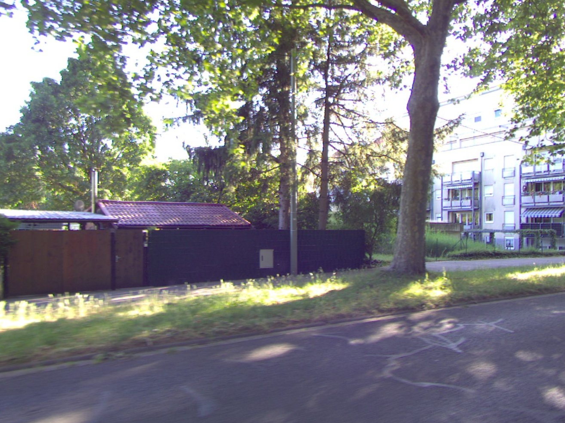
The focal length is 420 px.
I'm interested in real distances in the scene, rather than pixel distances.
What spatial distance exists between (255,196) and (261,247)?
5875 mm

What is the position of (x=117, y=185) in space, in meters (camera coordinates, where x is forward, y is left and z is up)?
(31.98, 12.81, 1.94)

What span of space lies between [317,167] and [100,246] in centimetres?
1197

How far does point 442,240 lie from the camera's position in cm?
2592

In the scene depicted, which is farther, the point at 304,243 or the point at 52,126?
the point at 52,126

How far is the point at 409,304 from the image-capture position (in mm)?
7539

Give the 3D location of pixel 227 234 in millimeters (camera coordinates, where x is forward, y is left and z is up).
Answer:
(15221, 2021, -797)

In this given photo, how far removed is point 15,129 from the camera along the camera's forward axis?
1116 inches

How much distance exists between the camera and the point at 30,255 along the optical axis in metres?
11.7

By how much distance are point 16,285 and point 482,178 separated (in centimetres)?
4630

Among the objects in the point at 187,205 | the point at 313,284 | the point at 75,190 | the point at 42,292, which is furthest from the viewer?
the point at 75,190

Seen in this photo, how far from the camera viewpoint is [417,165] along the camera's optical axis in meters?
10.8

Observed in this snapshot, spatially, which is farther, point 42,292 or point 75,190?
point 75,190

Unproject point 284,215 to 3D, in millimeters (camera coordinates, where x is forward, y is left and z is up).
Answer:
(18852, -34, -184)

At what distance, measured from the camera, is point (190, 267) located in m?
14.4

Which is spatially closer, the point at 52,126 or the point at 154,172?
the point at 154,172

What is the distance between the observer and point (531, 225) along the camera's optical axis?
36091 mm

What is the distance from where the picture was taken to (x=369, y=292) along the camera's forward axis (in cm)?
819

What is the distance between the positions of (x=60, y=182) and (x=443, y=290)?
3156cm

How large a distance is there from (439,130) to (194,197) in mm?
12239

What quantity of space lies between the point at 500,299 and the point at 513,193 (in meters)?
40.9

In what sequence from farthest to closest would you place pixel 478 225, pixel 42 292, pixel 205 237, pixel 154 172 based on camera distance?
1. pixel 478 225
2. pixel 154 172
3. pixel 205 237
4. pixel 42 292

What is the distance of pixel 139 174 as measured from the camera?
79.8ft
